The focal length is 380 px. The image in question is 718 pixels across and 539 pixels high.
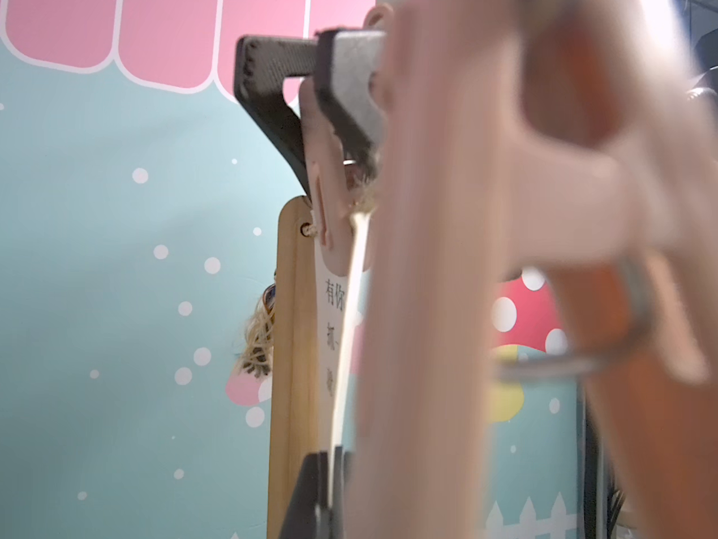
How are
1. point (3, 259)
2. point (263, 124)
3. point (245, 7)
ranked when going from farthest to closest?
point (245, 7)
point (3, 259)
point (263, 124)

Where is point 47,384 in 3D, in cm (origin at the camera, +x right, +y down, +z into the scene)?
(-31.5, 10.9, 35.8)

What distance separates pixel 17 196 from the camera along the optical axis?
34.7 cm

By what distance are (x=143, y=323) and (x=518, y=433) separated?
52.3 centimetres

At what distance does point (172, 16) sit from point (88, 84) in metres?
0.116

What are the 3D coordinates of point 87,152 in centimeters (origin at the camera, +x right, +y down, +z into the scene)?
(-28.5, -11.6, 37.0)

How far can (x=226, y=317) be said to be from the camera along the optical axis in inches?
16.66

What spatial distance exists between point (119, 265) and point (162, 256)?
44mm

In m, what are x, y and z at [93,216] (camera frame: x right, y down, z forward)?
(-0.279, -0.052, 0.372)

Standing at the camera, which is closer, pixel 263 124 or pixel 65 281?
pixel 263 124

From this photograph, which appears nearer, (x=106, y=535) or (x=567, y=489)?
(x=106, y=535)

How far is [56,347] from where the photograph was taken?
360 mm

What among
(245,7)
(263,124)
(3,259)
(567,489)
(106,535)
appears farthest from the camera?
(567,489)

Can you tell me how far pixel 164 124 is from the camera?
1.305 feet

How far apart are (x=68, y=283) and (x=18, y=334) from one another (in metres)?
0.063

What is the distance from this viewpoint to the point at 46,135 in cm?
35.6

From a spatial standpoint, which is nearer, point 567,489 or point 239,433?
point 239,433

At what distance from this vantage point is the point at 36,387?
0.354m

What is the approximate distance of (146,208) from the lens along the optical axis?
39.2 cm

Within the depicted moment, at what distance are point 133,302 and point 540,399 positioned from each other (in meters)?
0.565

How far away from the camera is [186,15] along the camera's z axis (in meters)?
0.406

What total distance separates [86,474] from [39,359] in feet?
0.394

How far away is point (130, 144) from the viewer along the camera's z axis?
15.17 inches
